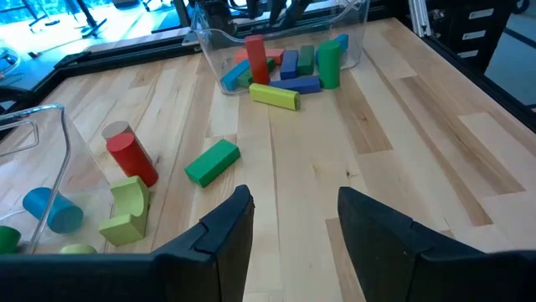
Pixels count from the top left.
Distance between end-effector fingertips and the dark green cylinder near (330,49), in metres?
0.303
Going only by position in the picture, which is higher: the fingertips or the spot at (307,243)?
the fingertips
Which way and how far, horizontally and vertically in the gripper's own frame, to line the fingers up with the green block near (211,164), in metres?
0.077 left; 0.059 down
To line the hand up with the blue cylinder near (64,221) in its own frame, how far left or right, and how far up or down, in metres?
0.217 left; 0.099 down
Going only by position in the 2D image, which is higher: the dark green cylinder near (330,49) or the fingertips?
the dark green cylinder near (330,49)
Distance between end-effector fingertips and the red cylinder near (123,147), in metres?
0.232
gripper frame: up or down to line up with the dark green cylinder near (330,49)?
up
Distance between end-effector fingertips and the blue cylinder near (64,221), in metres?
0.273
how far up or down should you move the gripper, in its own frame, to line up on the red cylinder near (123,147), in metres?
0.033 down
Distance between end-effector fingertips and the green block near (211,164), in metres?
0.207
